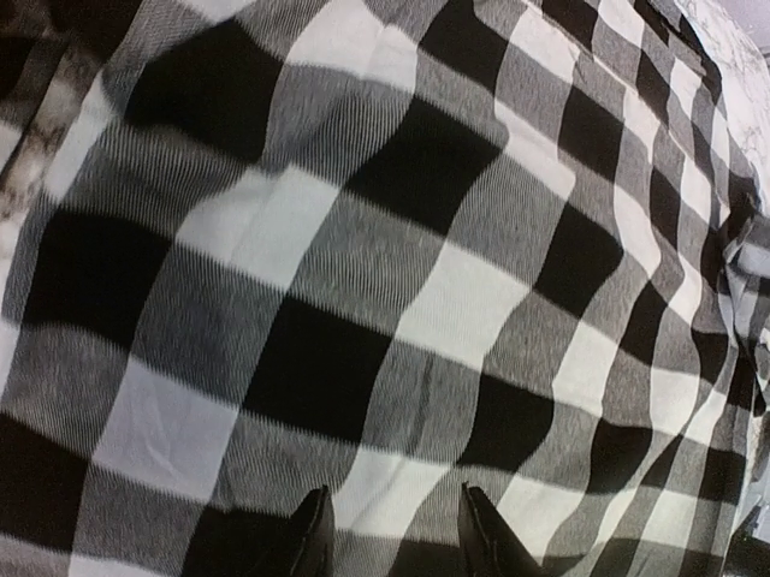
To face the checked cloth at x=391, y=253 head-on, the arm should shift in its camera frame up.
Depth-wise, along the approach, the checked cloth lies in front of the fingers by 7.0 cm.
